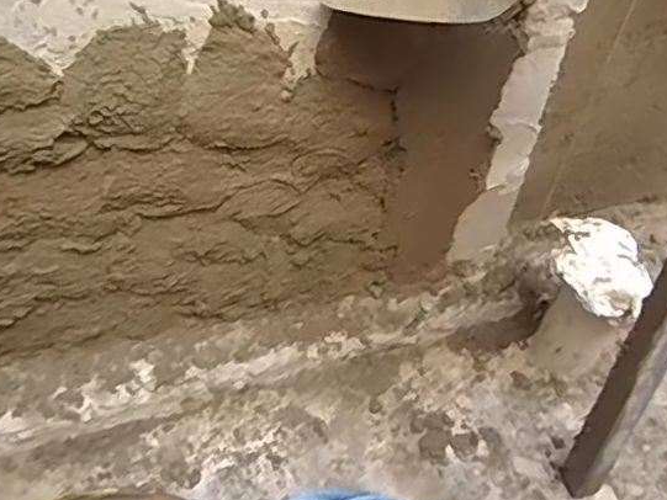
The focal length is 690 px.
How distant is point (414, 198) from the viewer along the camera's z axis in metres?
0.827

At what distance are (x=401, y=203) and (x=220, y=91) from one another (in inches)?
11.38

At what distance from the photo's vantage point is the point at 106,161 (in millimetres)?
652

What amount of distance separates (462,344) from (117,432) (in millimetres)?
481

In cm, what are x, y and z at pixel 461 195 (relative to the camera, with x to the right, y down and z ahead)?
(15.8, -6.8, 85.2)

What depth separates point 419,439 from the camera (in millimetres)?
902

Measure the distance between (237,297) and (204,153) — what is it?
24.5 centimetres

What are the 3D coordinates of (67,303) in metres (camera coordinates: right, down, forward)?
(-0.301, 0.061, 0.789)

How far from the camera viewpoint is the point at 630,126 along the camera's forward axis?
38.35 inches

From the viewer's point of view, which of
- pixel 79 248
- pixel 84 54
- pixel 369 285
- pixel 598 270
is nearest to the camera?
pixel 84 54

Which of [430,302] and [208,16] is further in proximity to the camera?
[430,302]

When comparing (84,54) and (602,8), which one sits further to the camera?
(602,8)

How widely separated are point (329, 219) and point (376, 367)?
10.28 inches

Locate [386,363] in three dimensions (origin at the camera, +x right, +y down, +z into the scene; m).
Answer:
(0.074, 0.160, 0.972)

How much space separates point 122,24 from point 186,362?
452 mm

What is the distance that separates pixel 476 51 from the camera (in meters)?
0.677

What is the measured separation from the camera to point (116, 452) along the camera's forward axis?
876mm

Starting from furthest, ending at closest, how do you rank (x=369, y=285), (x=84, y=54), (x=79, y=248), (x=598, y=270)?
1. (x=369, y=285)
2. (x=598, y=270)
3. (x=79, y=248)
4. (x=84, y=54)

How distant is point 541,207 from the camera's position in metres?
1.037

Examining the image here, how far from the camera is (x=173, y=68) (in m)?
0.597

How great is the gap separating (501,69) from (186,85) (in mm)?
320

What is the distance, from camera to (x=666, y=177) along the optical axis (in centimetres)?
106.2

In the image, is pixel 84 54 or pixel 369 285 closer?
pixel 84 54
